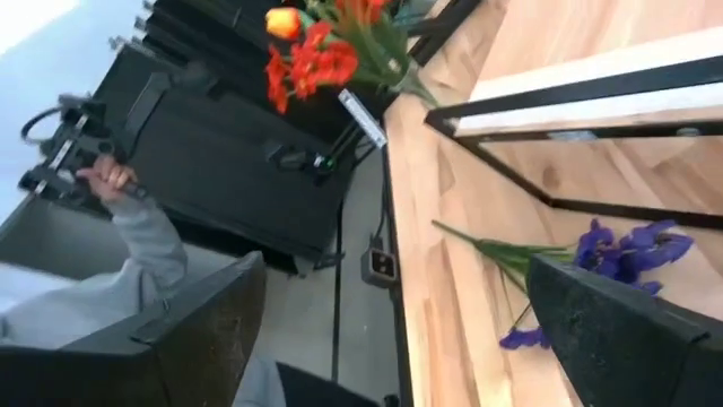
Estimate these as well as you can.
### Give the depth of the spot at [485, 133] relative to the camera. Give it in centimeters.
27.7

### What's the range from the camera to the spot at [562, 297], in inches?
3.5

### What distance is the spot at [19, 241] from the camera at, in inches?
116.6

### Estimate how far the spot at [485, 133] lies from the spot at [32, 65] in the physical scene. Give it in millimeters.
3134

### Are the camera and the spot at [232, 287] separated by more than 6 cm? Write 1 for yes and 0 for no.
1

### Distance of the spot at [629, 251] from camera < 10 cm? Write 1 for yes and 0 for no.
0

